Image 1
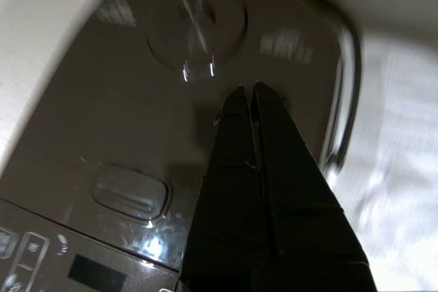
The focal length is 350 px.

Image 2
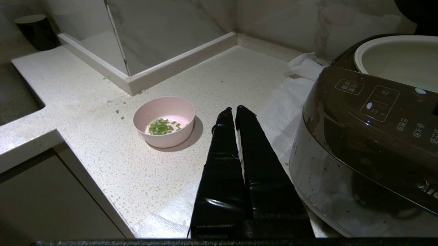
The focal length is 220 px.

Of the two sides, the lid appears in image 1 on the left.
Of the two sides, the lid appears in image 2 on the right.
